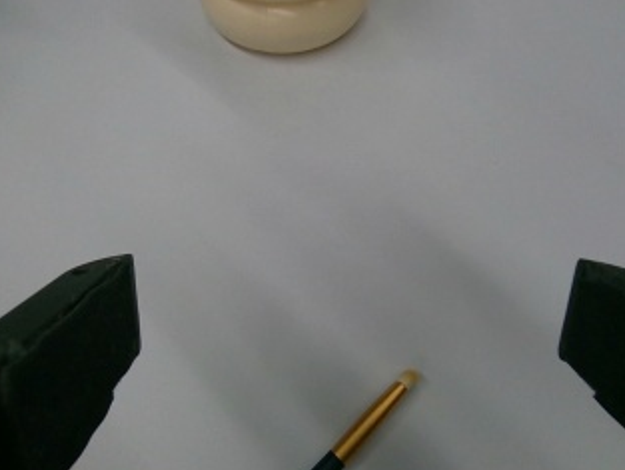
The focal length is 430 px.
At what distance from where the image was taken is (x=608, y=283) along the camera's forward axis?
8.1 centimetres

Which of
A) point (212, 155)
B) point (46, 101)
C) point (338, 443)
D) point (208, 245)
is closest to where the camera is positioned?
point (338, 443)

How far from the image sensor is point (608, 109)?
9.28 inches

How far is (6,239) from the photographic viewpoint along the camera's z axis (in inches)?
7.90

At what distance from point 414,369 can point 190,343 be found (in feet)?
0.296

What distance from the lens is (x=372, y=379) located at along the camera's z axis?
16.8 cm

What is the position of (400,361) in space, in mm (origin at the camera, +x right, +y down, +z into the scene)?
(35, 50, 171)

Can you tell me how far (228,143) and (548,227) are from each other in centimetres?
16.1

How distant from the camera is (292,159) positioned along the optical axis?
0.221 m

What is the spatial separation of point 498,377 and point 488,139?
12.1cm

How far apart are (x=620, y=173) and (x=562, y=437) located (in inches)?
5.23

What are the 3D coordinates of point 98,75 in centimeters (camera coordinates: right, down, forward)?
(-12.7, -9.5, 25.4)

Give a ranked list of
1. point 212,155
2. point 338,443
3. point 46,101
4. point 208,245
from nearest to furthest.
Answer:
point 338,443
point 208,245
point 212,155
point 46,101

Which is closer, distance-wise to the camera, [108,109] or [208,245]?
[208,245]

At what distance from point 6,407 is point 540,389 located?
17.4 centimetres

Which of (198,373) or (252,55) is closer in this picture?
(198,373)

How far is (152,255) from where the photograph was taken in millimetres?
195

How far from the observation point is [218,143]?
22.7 centimetres

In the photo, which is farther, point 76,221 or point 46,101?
point 46,101

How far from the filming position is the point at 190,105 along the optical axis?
241 millimetres

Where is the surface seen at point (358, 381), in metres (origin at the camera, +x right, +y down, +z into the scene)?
(0.018, 0.057, 0.168)

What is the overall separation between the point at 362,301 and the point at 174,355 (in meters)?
0.080

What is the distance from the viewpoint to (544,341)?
0.573 ft
